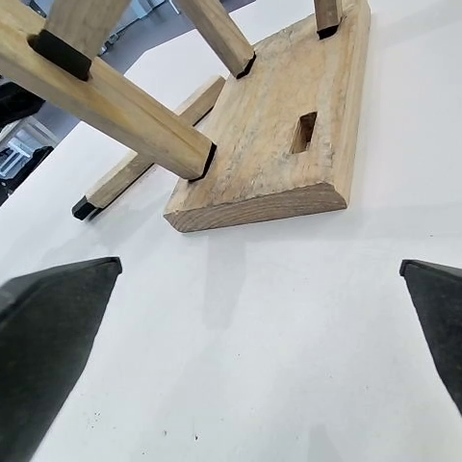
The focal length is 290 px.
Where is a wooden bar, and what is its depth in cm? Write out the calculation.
Pixel: (209, 16)
Opposite edges: (207, 41), (233, 21)
Apparent size = √((233 − 207)² + (41 − 21)²) = 33 px
Real size ≈ 2.8 cm
Distance = focal length × real size / apparent size = 290 × 2.8 / 33 = 24.6 cm
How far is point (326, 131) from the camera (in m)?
0.173
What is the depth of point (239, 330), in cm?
15.9
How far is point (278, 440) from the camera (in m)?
0.120
